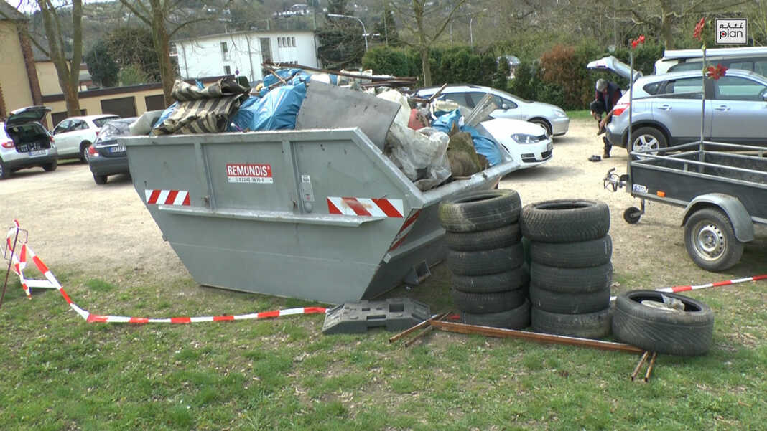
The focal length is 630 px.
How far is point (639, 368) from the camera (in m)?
4.219
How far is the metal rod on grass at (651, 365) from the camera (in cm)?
418.8
